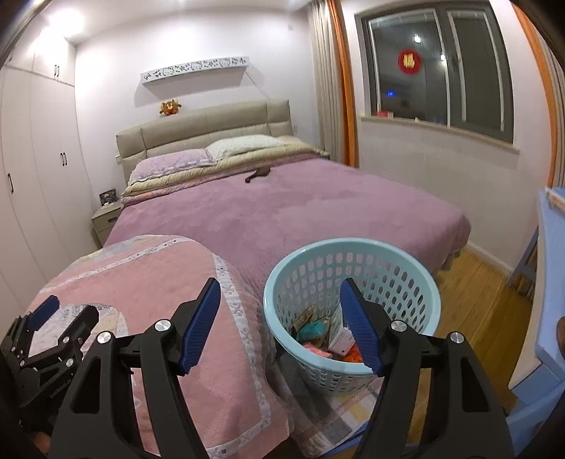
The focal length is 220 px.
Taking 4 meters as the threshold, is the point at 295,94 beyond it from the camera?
No
